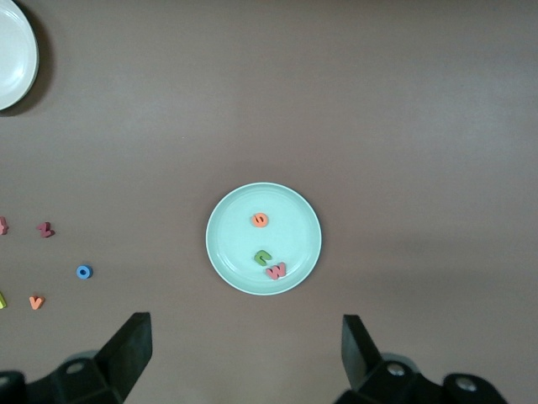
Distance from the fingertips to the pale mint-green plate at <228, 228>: 42 cm.
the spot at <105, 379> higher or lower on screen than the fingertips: Lower.
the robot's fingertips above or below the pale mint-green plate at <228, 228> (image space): Below.
